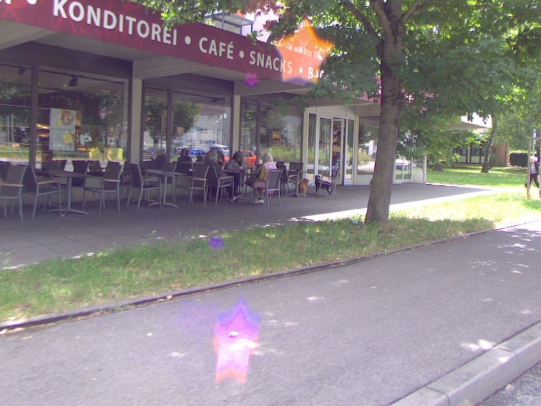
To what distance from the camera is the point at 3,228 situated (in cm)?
777

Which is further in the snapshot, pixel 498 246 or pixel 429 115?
pixel 429 115

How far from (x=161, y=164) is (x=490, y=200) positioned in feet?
31.0

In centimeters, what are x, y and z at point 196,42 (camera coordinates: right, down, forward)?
(-141, -293, 956)

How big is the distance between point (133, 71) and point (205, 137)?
1050 centimetres

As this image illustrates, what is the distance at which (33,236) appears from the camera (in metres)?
7.51

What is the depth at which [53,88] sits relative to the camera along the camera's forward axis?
13902mm

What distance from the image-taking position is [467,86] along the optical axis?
23.1 ft

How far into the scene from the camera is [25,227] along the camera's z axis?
795 centimetres

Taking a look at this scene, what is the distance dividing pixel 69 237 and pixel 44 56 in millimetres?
4404

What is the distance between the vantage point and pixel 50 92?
16698 mm

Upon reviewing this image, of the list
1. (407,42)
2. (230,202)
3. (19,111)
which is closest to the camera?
(407,42)

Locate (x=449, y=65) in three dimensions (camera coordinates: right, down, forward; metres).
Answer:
(2.44, -1.83, 7.19)

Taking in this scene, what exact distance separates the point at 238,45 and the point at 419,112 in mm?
3861

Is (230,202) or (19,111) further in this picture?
(19,111)

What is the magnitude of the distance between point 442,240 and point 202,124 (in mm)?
15396

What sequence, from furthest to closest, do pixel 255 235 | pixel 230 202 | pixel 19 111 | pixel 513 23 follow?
pixel 19 111, pixel 230 202, pixel 513 23, pixel 255 235

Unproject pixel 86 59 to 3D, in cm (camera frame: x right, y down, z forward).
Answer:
(-399, -297, 1077)

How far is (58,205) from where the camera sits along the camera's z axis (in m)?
9.98

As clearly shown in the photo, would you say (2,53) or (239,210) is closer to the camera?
(2,53)

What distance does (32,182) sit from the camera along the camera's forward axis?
33.2ft

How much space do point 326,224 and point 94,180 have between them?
17.4 feet

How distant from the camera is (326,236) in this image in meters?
7.86
